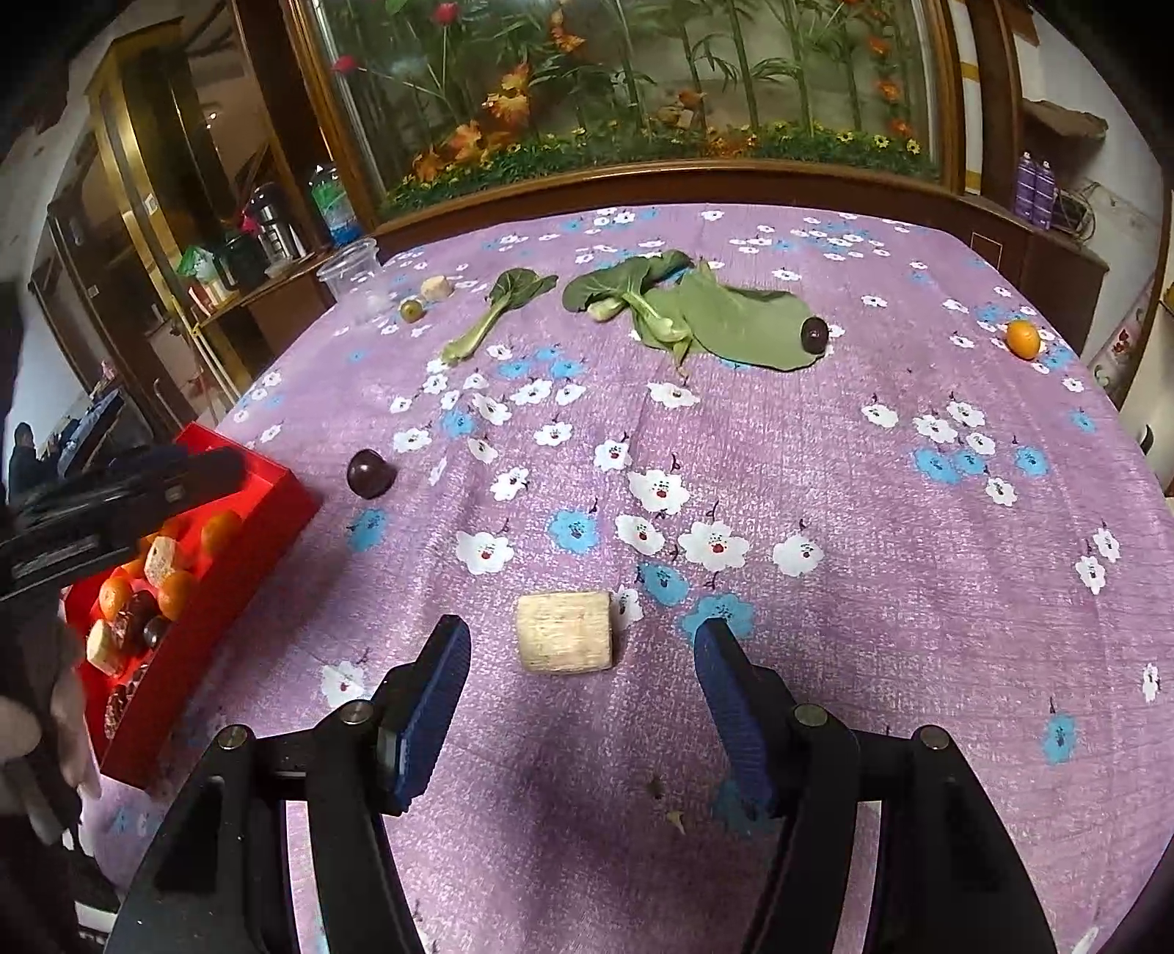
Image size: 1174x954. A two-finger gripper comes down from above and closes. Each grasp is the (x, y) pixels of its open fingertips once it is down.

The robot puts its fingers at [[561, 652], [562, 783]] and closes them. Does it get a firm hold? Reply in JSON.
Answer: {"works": false, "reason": "finger_hits_object"}

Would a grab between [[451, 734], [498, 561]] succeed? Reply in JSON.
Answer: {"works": false, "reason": "misses"}

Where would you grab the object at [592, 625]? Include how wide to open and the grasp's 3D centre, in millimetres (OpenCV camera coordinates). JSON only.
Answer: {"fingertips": [[573, 589], [575, 709]], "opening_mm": 47, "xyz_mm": [-2, 49, 153]}

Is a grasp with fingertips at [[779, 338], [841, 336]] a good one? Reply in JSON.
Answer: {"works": true}

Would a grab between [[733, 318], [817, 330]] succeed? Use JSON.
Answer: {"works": false, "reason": "finger_hits_object"}

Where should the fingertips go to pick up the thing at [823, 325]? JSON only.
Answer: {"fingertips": [[784, 335], [843, 347]]}

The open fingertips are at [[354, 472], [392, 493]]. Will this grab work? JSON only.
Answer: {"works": true}

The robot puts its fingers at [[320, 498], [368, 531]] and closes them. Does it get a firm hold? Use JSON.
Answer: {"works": false, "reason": "misses"}

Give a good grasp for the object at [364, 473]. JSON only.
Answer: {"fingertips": [[340, 506], [404, 456]]}

